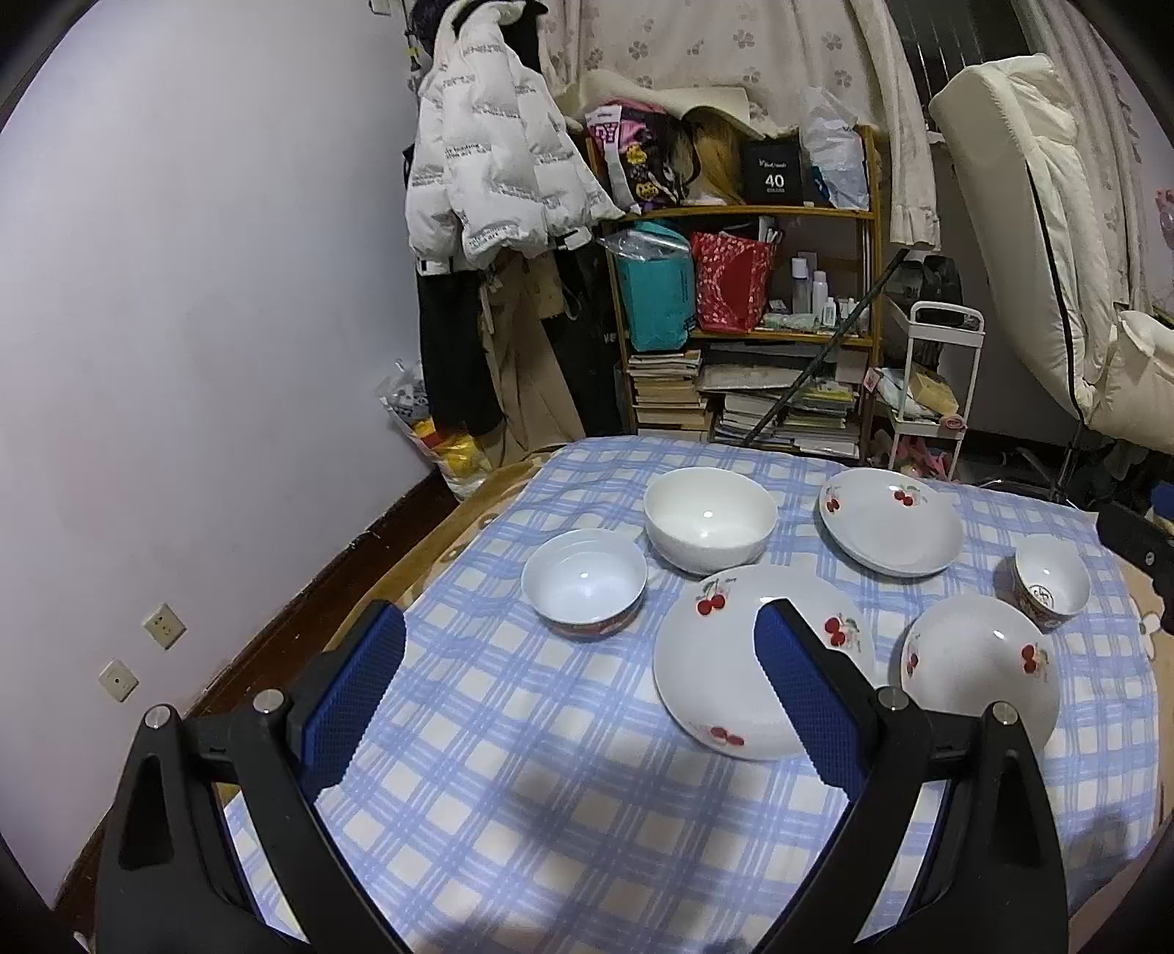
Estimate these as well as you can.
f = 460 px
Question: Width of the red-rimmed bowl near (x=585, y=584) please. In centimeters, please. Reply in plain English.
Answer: The red-rimmed bowl near (x=585, y=584) measures 11.3 cm across.

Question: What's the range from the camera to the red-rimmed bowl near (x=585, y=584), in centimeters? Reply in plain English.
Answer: Looking through the camera, the red-rimmed bowl near (x=585, y=584) is about 44.2 cm away.

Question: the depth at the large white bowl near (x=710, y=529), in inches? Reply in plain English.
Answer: The large white bowl near (x=710, y=529) appears at a camera distance of 19.0 in.

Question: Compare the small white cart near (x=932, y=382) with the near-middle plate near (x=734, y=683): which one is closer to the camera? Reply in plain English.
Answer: Of the small white cart near (x=932, y=382) and the near-middle plate near (x=734, y=683), nearest the camera position is the near-middle plate.

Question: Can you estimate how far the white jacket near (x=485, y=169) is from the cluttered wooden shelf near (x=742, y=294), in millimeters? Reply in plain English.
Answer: Measured point to point, the cluttered wooden shelf near (x=742, y=294) and the white jacket near (x=485, y=169) are 658 mm apart.

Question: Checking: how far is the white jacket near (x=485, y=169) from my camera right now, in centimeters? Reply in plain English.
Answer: The white jacket near (x=485, y=169) appears at a camera distance of 70.1 cm.

